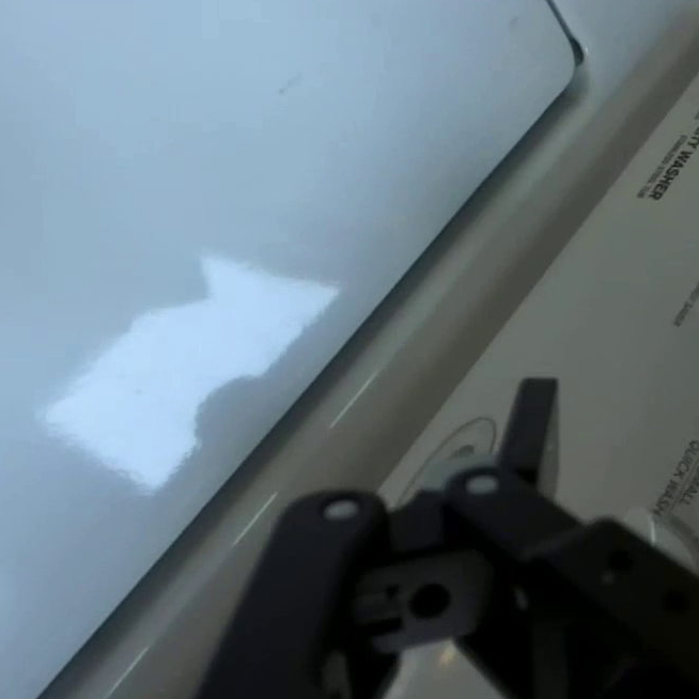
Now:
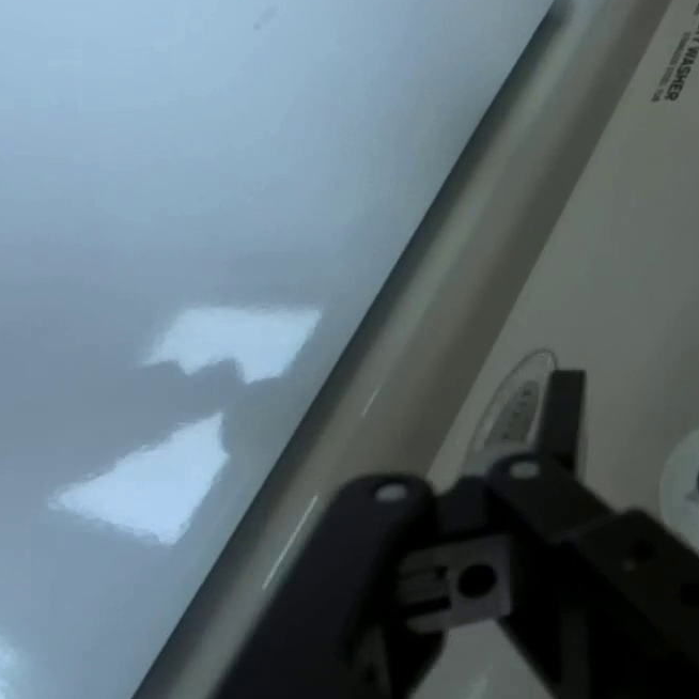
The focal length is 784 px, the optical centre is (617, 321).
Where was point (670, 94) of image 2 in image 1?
[655, 193]
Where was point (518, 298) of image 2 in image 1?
[475, 363]
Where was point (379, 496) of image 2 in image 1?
on the gripper
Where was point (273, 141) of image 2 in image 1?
[276, 192]
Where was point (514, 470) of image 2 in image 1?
on the gripper
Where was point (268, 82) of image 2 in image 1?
[282, 140]
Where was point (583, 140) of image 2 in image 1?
[568, 220]
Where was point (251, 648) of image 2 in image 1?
on the gripper
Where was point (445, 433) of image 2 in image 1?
[383, 477]
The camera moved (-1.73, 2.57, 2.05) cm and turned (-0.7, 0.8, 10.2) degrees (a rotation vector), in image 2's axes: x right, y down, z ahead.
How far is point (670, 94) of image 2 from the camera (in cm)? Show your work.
Same point in image 1: (655, 193)
Lens distortion: small
With the camera's turn undone = (655, 193) rotated by (0.7, -0.8, -10.2) degrees = (620, 179)
Shift in y = 179 - 94 = 85 px
Pixels from centre = 179 - 321 = -142 px
Depth = (focal length * move down - pixels from centre * move ahead) / shift = (784 * 2.57 - (-142) * 2.05) / 85 = (2014.88 - (-291.1)) / 85 = 2305.98 / 85 = 27.1 cm
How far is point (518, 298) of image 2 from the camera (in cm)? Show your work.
Same point in image 1: (475, 363)
Lens distortion: small
With the camera's turn undone = (475, 363) rotated by (0.7, -0.8, -10.2) degrees = (473, 379)
Shift in y = 379 - 298 = 81 px
Pixels from centre = 379 - 321 = 58 px
Depth = (focal length * move down - pixels from centre * move ahead) / shift = (784 * 2.57 - 58 * 2.05) / 81 = (2014.88 - 118.9) / 81 = 1895.98 / 81 = 23.4 cm
